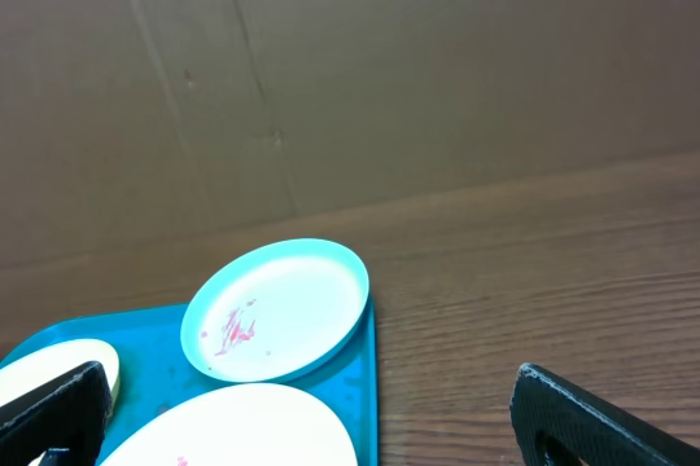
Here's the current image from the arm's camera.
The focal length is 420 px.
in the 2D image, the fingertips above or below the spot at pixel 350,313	below
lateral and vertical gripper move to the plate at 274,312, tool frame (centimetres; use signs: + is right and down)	-3.6, 17.3
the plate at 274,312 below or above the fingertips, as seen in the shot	above
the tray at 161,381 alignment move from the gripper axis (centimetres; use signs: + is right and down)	-13.5, 21.1
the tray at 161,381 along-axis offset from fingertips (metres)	0.217
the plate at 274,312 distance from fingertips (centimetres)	32.3
